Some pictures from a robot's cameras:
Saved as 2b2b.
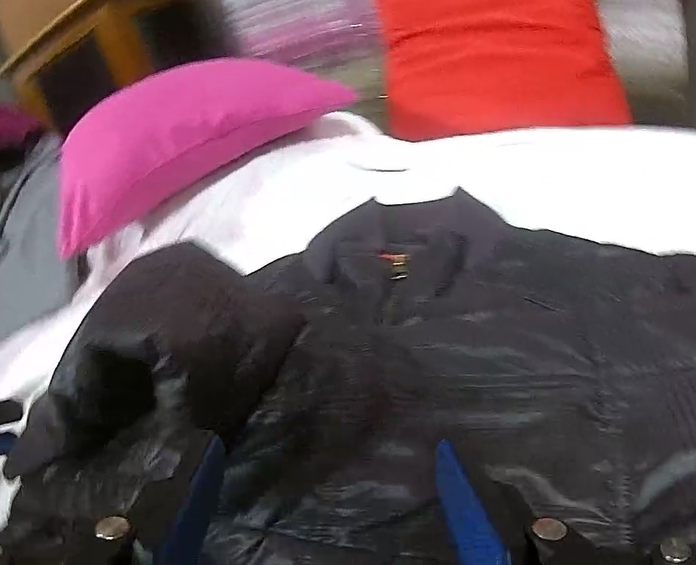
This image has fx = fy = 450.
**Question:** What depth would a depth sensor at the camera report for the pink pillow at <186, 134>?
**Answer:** around 483 mm

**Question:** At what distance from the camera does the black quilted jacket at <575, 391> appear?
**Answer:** around 194 mm

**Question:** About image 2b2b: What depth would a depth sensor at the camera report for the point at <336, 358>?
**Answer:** around 268 mm

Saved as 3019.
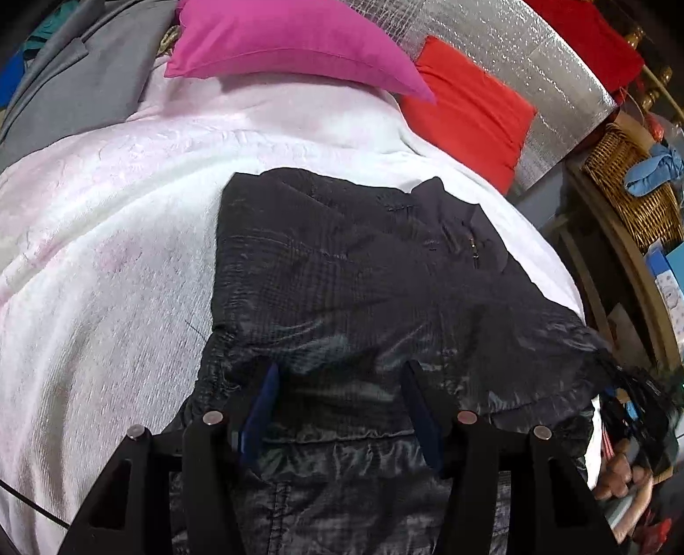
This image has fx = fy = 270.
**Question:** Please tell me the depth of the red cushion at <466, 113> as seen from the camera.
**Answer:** around 568 mm

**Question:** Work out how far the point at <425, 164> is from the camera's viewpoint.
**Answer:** around 453 mm

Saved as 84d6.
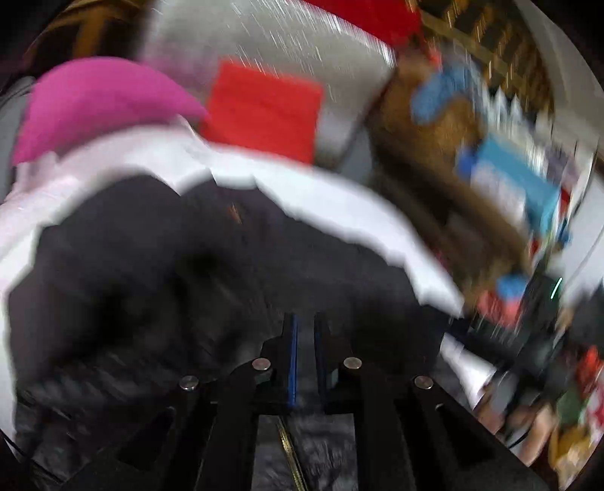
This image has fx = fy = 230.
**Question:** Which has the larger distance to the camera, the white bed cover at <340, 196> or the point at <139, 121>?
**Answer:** the white bed cover at <340, 196>

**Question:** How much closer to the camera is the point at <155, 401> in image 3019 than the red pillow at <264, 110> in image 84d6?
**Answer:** 522 mm

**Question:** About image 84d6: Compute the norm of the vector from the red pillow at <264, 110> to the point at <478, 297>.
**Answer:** around 950 mm

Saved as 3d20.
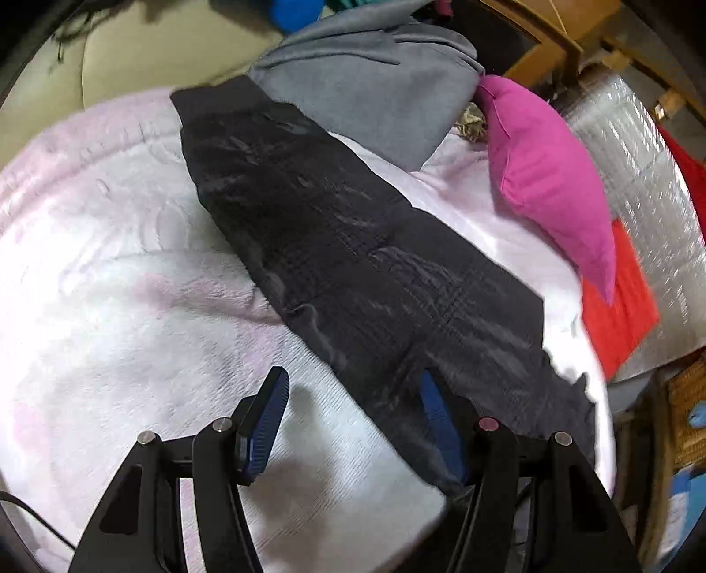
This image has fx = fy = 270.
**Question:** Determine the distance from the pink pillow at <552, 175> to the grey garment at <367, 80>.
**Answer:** around 275 mm

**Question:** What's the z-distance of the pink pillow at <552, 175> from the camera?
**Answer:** around 255 mm

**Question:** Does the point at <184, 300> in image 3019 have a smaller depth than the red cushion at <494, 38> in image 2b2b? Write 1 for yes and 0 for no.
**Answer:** 1

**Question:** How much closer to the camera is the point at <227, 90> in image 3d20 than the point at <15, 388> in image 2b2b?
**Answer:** 193 mm

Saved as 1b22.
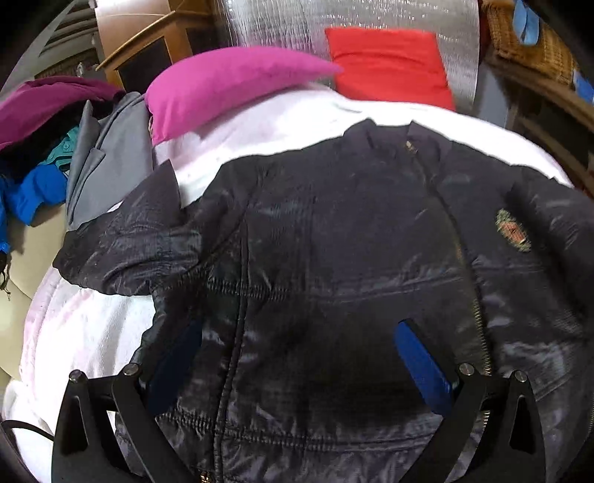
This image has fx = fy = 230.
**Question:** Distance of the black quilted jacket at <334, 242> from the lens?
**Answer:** around 188 mm

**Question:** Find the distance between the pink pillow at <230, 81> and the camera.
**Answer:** around 310 mm

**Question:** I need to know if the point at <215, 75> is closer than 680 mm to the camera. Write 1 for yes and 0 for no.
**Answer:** 1

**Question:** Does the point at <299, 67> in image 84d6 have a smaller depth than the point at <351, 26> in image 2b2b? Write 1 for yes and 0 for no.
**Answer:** 1

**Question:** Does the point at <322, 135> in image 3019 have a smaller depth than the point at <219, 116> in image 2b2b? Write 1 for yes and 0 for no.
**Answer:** 1

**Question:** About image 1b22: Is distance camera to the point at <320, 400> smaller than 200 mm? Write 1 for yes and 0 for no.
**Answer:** 1

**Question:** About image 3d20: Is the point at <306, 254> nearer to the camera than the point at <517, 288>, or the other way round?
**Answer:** the point at <306, 254>

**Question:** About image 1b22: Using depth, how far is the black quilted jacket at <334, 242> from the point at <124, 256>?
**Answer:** around 183 mm

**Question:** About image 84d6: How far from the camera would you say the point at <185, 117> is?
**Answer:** around 366 mm

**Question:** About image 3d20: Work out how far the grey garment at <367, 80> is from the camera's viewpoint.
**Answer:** around 271 mm

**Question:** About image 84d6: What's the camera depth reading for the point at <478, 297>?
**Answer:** around 614 mm

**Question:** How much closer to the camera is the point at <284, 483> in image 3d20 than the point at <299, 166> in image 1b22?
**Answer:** 141 mm

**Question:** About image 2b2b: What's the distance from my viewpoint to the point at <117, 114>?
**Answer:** around 511 mm

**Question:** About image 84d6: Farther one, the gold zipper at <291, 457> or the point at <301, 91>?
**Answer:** the point at <301, 91>

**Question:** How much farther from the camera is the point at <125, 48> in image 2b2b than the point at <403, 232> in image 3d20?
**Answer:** 552 mm

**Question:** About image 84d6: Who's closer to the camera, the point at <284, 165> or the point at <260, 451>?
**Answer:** the point at <260, 451>

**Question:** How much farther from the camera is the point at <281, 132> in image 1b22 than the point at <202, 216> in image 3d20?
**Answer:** 246 mm

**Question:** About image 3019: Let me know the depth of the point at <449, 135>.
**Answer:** around 572 mm

